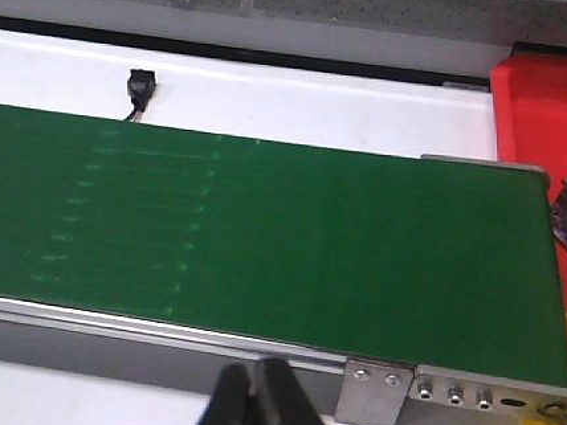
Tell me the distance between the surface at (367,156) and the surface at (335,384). Around 148 millimeters, point to point.
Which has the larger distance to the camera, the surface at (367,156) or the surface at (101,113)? Looks like the surface at (101,113).
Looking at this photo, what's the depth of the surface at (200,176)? The depth is 399 millimeters.
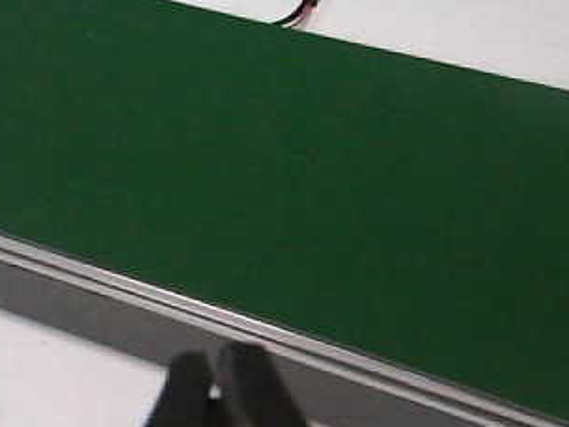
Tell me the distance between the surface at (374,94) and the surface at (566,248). Around 102 millimeters, point to point.
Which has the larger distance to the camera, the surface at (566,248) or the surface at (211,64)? Looks like the surface at (211,64).
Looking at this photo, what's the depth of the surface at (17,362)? The depth is 404 millimeters.
